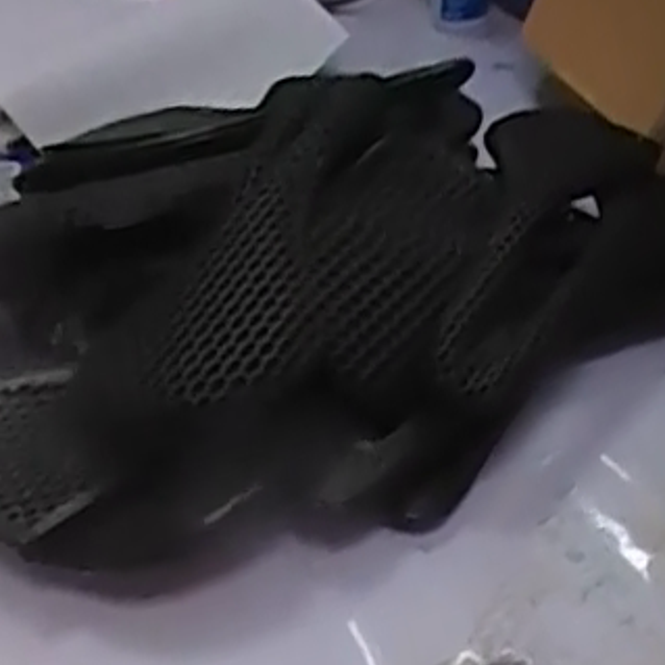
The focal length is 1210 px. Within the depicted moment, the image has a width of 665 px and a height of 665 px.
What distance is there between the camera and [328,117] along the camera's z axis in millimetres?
492

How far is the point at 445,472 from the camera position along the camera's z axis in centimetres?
43.0

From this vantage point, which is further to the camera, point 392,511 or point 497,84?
point 497,84

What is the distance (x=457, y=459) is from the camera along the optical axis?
0.433 metres

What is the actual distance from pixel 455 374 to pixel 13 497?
154 millimetres

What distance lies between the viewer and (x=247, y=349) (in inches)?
16.53

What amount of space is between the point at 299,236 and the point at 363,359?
0.171 feet

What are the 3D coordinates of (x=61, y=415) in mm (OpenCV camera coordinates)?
(-95, 30, 438)

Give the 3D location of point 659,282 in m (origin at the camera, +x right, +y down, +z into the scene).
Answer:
(0.140, -0.022, 0.509)

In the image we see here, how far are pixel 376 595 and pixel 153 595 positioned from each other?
75 mm

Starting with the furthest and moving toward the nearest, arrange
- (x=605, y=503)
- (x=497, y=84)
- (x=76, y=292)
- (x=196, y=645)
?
(x=497, y=84) > (x=76, y=292) > (x=605, y=503) > (x=196, y=645)

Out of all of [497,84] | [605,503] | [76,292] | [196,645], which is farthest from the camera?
[497,84]

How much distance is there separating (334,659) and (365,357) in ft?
0.372

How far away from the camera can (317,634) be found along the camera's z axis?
0.395 metres

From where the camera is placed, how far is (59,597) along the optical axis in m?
0.416

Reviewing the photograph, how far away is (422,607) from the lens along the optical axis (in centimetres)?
40.2

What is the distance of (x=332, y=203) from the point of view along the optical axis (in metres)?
0.475

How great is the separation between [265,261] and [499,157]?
0.143 meters

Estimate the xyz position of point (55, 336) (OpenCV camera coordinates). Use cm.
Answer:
(-10.8, 0.2, 48.9)

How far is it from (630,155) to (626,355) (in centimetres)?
8.9

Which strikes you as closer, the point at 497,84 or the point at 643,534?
the point at 643,534
